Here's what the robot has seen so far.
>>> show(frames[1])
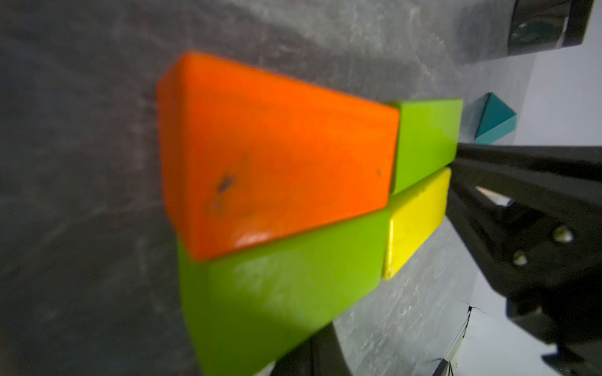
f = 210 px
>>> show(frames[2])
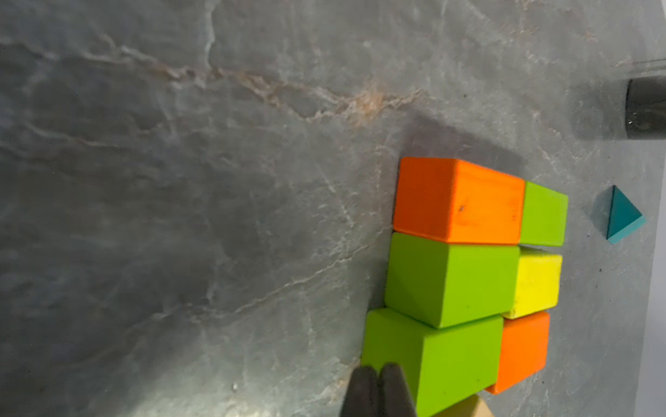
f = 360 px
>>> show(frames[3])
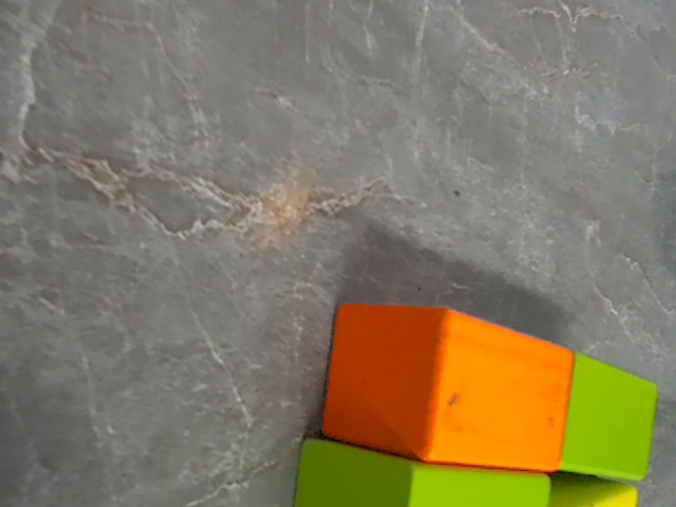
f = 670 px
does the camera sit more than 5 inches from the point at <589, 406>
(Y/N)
Y.

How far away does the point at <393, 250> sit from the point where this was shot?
7.2 inches.

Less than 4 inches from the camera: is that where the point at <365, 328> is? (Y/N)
N.

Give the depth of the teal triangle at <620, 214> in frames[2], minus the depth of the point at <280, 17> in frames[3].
8.2 inches.

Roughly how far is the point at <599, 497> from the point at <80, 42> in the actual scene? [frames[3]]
7.0 inches.

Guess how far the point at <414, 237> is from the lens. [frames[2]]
5.7 inches.

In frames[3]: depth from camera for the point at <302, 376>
6.1 inches.

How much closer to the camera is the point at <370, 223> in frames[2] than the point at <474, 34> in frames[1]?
1.2 inches.

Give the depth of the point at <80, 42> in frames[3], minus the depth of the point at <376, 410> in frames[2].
1.3 inches.

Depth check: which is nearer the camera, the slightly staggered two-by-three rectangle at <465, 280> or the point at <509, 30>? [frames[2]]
The slightly staggered two-by-three rectangle at <465, 280>.

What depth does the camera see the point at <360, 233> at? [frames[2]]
5.7 inches.

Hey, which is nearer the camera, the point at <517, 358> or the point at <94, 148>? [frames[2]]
The point at <94, 148>.

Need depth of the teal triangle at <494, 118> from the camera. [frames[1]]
9.1 inches.

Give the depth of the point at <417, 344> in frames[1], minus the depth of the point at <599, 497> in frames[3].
1.8 inches.

